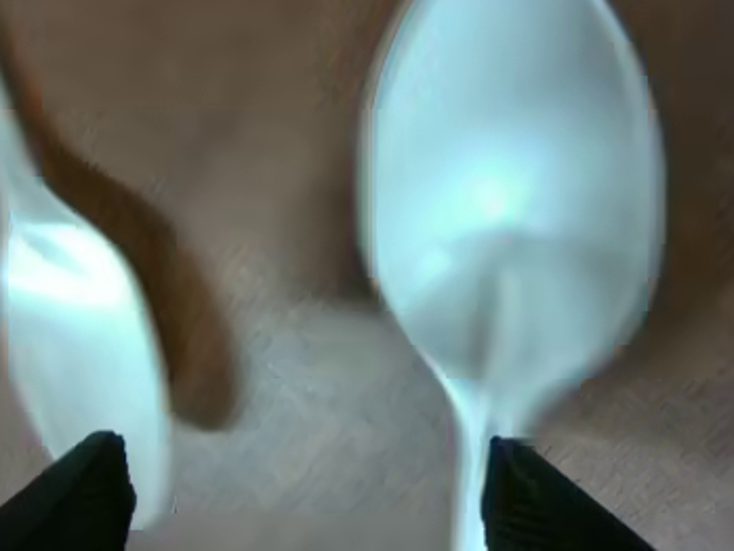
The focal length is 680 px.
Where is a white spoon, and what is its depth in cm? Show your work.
Pixel: (514, 209)
Endpoints: (369, 263), (657, 263)
Apparent size = 657 - 369 = 288 px
True size ~ 4.0 cm
Depth = focal length * true size / apparent size = 680 * 4.0 / 288 = 9.4 cm
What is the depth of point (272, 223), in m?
0.118
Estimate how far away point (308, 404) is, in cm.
12.4
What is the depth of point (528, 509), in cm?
7.5
